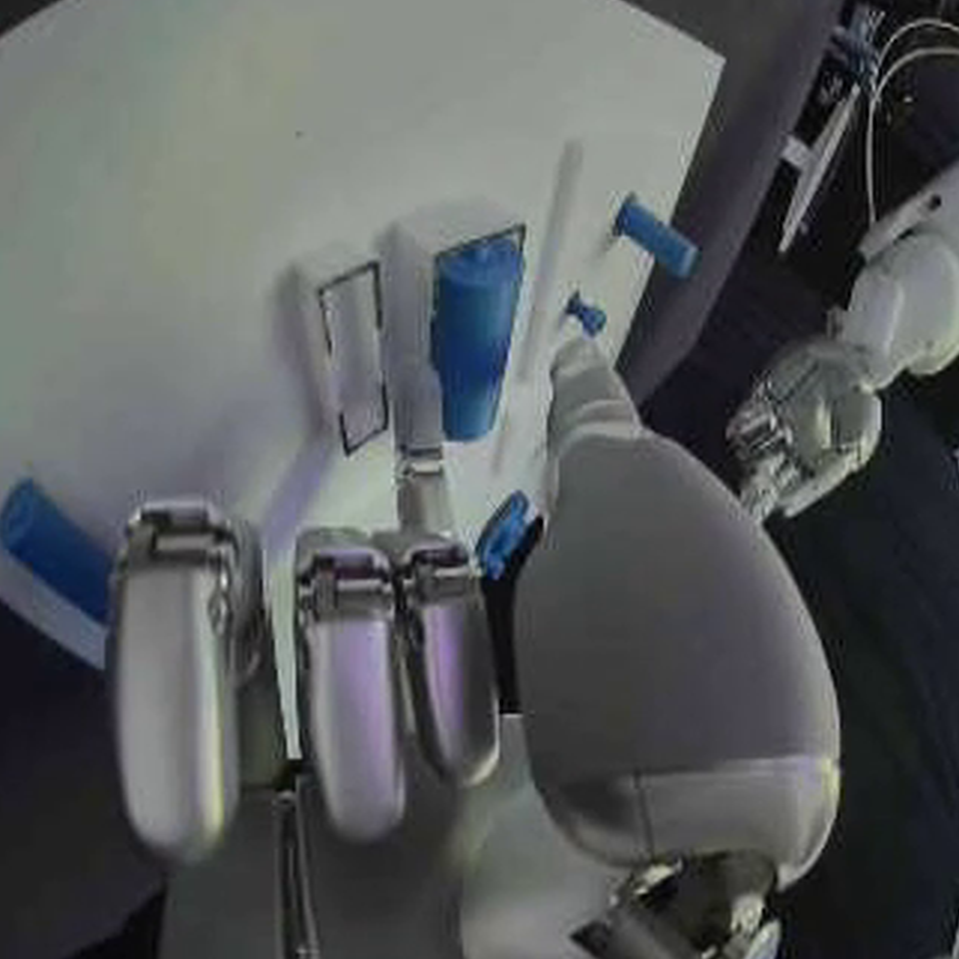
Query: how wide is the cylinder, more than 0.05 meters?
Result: No
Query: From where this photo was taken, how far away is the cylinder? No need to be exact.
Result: About 0.12 meters
